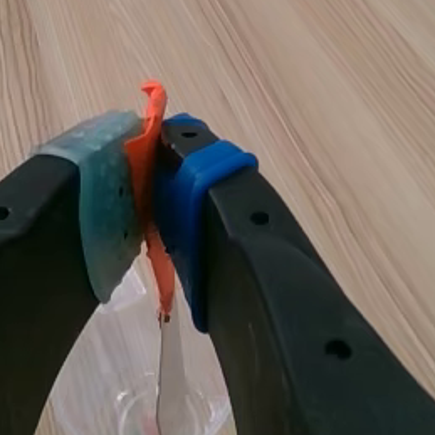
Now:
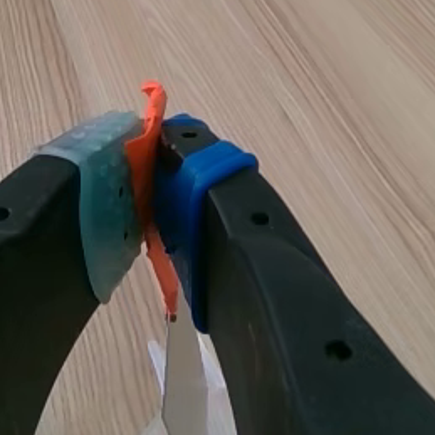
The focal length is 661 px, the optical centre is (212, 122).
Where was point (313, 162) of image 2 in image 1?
[243, 137]
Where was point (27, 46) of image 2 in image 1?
out of view
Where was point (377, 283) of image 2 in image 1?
hidden
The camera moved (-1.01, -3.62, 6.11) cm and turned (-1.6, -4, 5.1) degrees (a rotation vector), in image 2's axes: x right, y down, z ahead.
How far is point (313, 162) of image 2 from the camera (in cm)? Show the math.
Same point in image 1: (243, 137)
Lens distortion: small
With the camera's turn undone = (243, 137) rotated by (1.6, 4, -5.1) degrees = (290, 114)
Parallax in y = 114 - 162 = -48 px
Pixels from centre = 114 - 122 = -8 px
Depth = (focal length * move down - pixels from centre * move ahead) / parallax = (661 * (-3.62) - (-8) * 6.11) / (-48) = (-2392.82 - (-48.88)) / (-48) = -2343.94 / (-48) = 48.8 cm
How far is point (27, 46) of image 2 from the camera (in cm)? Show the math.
Same point in image 1: out of view, so can't triangulate
Estimated depth ~ 60.5 cm
